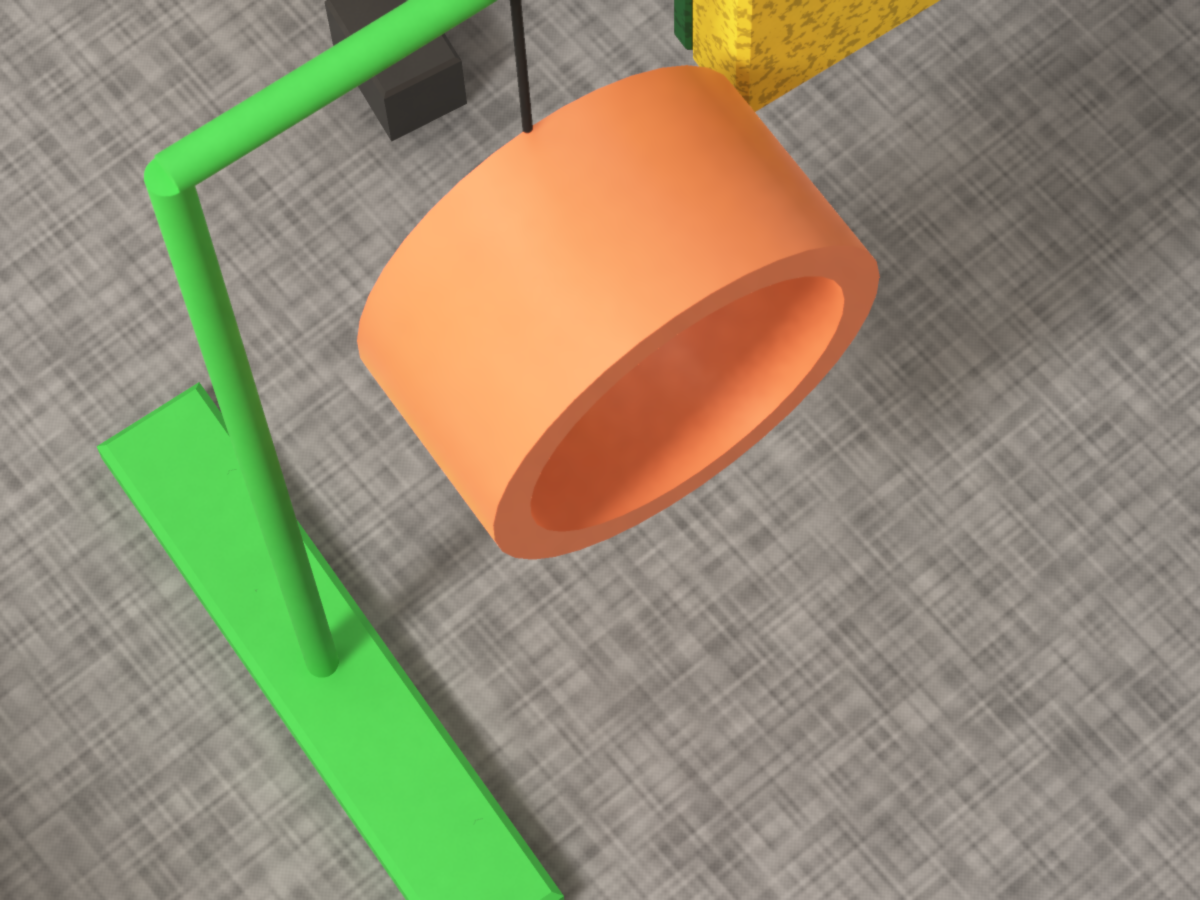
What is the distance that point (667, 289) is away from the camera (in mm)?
609

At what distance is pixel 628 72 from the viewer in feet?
2.82

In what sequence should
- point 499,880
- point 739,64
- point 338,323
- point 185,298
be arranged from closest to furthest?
point 185,298 → point 739,64 → point 499,880 → point 338,323

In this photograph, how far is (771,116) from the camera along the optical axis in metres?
0.85

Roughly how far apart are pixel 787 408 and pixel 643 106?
88mm

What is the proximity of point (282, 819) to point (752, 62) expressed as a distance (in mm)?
234

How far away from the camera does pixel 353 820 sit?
2.550 feet

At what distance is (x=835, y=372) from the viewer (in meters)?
0.83

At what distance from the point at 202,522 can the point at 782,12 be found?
0.750 ft

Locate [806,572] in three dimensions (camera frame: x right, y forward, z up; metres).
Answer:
(0.051, 0.807, -0.030)

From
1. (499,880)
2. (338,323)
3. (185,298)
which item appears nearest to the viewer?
(185,298)

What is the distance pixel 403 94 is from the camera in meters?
0.83

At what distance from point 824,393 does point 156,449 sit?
0.17m

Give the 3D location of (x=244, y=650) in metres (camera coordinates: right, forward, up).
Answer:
(-0.085, 0.790, -0.048)

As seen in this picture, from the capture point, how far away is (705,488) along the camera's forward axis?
0.82m

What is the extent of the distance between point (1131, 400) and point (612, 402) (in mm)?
183

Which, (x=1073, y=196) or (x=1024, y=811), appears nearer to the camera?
(x=1024, y=811)

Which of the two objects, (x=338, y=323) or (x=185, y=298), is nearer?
(x=185, y=298)

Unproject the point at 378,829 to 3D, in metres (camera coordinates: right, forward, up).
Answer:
(-0.052, 0.772, -0.089)

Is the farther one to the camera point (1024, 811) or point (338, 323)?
point (338, 323)

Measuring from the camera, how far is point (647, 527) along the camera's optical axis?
812 mm

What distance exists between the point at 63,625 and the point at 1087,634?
0.818 feet

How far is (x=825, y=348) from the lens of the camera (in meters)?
0.67
